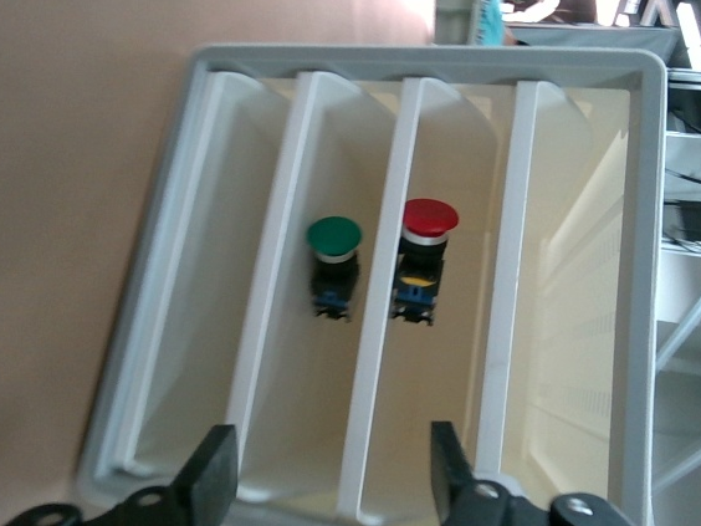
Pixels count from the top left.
Q: I need to know if point x=337, y=151 is closer than 28 in to the camera. Reply YES or NO.
A: YES
Q: Need depth of the green-capped button from the camera. Write "absent" for anything that's not in the picture.
A: I'd estimate 13.2 in.
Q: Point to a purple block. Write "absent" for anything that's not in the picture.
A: absent
Q: i need the depth for point x=51, y=220
A: I'd estimate 9.5 in.
